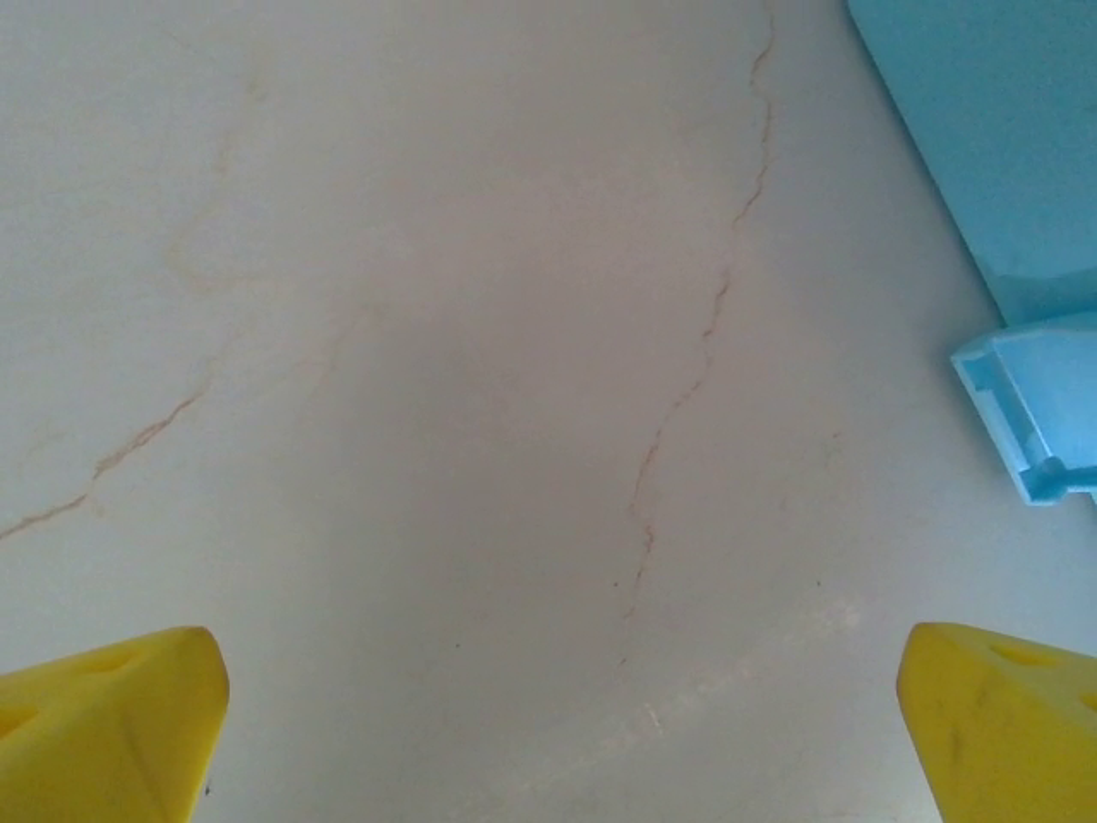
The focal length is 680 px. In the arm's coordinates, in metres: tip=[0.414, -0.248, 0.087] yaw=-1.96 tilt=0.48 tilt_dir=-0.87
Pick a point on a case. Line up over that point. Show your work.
Case: at (1012, 155)
Going straight down, the gripper lands at: (494, 555)
Offset right in the image ≈ 0.111 m
Offset up in the image ≈ 0.088 m
Image right, in the arm's axes = (cos(yaw), sin(yaw)) = (cos(-1.96), sin(-1.96)) = (-0.379, -0.925)
Image up, in the arm's axes = (-sin(yaw), cos(yaw)) = (0.925, -0.379)
Move = offset right × image right + offset up × image up = 0.111 × (-0.379, -0.925) + 0.088 × (0.925, -0.379) = (0.039, -0.136) m
New position = tip + move = (0.414, -0.248) + (0.039, -0.136) = (0.453, -0.384) m
Distance to move = √(0.039² + (-0.136)²) = 0.141 m
Lined up to begin with (within 0.02 m)? 0.141 ≥ 0.02, so no
